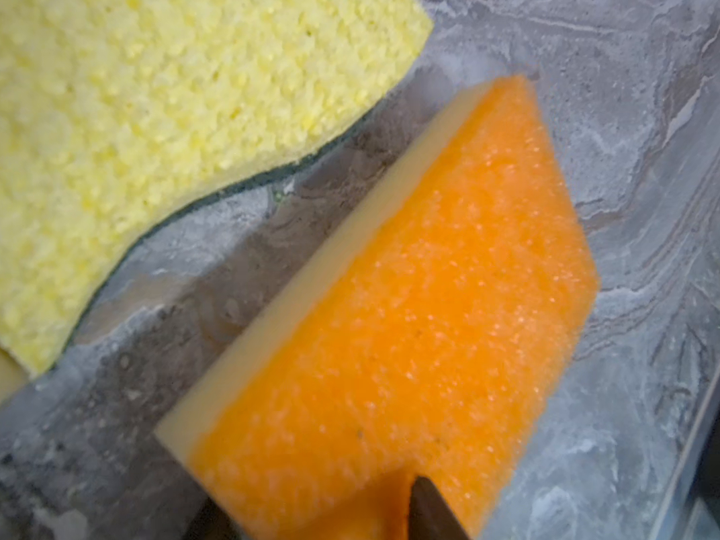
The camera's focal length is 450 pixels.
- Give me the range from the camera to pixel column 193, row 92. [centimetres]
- 7.8 centimetres
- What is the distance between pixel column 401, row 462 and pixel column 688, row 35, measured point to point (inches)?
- 10.4 inches
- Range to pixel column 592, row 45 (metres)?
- 0.193 metres
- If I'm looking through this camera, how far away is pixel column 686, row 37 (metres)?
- 0.240 metres
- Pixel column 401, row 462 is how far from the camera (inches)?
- 3.7 inches
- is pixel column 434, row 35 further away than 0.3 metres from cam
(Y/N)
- N
